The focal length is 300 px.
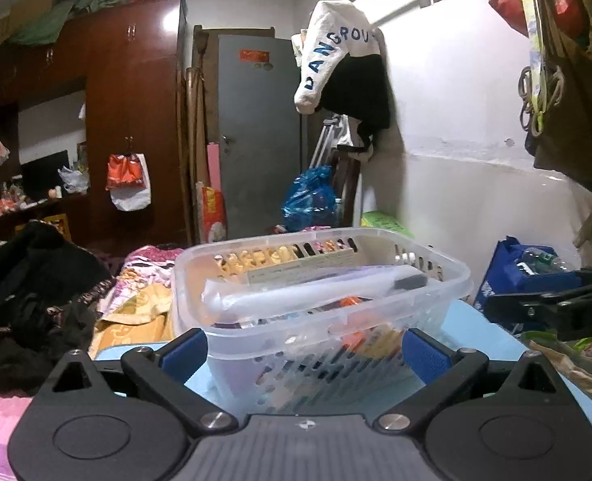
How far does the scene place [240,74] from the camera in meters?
2.352

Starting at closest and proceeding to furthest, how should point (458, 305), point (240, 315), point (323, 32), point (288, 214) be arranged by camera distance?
1. point (240, 315)
2. point (458, 305)
3. point (323, 32)
4. point (288, 214)

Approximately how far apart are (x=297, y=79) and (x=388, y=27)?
4.825ft

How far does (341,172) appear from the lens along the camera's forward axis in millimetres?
1790

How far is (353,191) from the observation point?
1.743 metres

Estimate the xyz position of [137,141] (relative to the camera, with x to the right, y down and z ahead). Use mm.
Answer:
(-1231, -783, 2027)

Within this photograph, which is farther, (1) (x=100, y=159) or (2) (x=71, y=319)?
(1) (x=100, y=159)

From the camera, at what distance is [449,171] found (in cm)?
101.8

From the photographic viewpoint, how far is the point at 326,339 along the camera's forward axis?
0.673ft

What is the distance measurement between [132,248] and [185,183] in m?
0.703

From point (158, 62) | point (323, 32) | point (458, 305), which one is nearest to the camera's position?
point (458, 305)

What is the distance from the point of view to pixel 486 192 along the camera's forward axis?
2.802ft

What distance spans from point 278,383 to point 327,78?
1.195m

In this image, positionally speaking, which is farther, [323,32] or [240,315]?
[323,32]

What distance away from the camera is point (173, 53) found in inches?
74.00

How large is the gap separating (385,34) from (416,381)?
61.60 inches

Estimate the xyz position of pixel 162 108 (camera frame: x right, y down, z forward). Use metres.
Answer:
(-1.028, -1.031, 2.005)

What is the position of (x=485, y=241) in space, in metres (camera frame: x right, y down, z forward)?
(0.637, -0.008, 0.876)

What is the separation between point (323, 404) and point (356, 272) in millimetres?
138

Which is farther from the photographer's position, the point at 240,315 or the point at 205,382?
the point at 205,382

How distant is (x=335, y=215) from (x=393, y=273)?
1396mm

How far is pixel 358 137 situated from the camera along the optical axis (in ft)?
4.571

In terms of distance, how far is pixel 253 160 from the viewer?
2.641 m
